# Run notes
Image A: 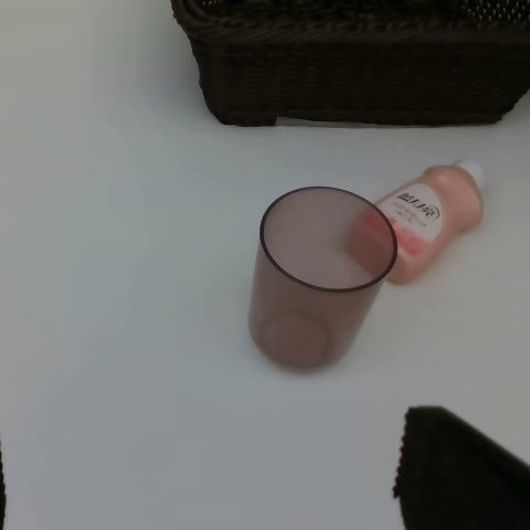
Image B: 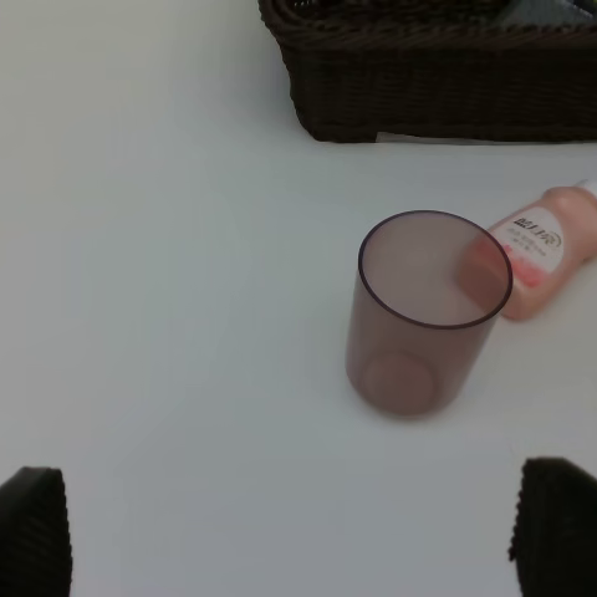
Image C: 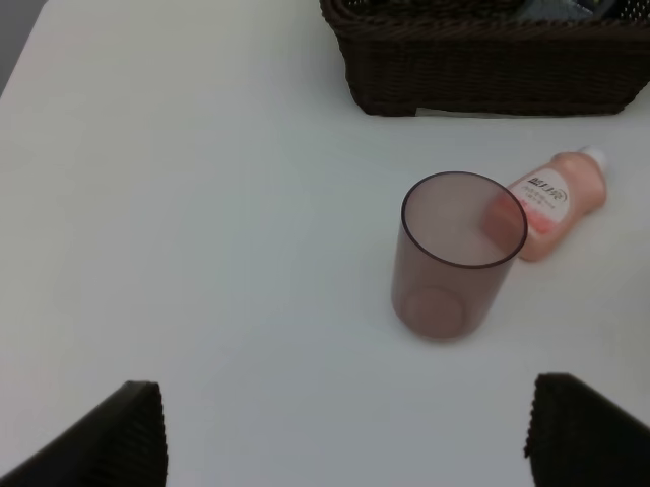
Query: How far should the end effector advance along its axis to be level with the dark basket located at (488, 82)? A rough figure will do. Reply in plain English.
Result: The forward offset of the dark basket located at (488, 82) from the gripper's fingertips along the approach axis is 400 mm.
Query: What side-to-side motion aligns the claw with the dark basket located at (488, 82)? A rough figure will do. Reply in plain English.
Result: To line the gripper up with the dark basket located at (488, 82), it needs to move 123 mm right.
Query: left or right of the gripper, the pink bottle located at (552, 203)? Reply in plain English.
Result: With respect to the fingers, the pink bottle located at (552, 203) is located on the right.
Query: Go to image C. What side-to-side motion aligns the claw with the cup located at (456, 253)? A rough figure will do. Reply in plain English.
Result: The off-center distance of the cup located at (456, 253) from the gripper centerline is 76 mm right.
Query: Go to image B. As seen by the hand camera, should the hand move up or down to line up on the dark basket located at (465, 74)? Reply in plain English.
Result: For the fingers to point right at the dark basket located at (465, 74), the wrist-cam view says move up.
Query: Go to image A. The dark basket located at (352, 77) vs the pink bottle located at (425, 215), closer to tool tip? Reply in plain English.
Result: Considering the dark basket located at (352, 77) and the pink bottle located at (425, 215), the one nearest the gripper tips turns out to be the pink bottle.
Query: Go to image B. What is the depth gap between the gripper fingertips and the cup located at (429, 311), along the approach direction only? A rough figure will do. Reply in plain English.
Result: Looking down the gripper's axis, the fingertips are behind the cup located at (429, 311) by 248 mm.
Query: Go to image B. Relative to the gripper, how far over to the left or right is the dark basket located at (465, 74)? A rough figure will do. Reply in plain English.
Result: Laterally, the dark basket located at (465, 74) lies away from the gripper tips by 118 mm right.
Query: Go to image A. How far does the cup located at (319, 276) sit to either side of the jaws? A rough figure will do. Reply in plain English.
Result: The left/right displacement of the cup located at (319, 276) relative to the tool tip is 76 mm right.
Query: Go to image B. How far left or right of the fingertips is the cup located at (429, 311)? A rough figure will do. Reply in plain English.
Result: The left-right offset of the cup located at (429, 311) with respect to the end effector is 78 mm right.
